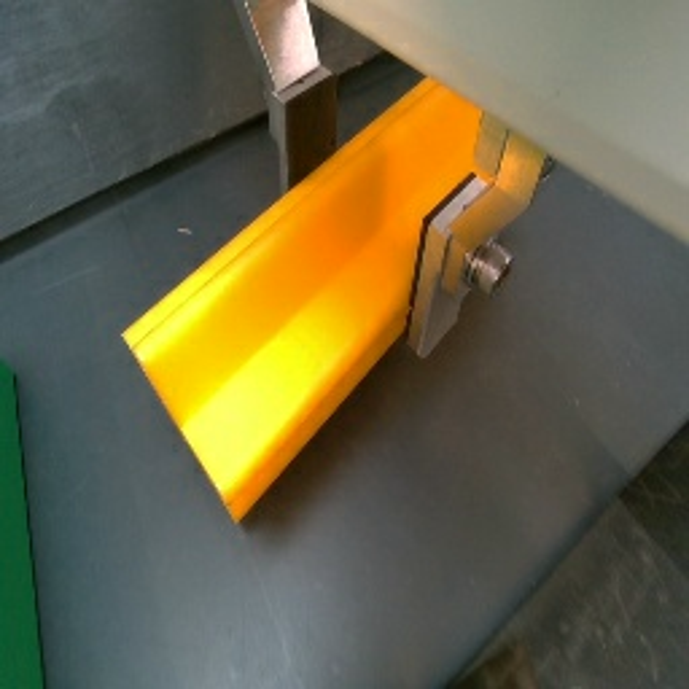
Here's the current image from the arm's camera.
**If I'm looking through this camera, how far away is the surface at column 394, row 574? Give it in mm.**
126 mm

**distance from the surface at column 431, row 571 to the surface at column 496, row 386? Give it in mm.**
57 mm

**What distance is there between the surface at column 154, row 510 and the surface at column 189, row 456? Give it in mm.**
17 mm

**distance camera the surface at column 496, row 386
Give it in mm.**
153 mm

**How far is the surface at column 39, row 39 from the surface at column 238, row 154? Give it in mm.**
94 mm

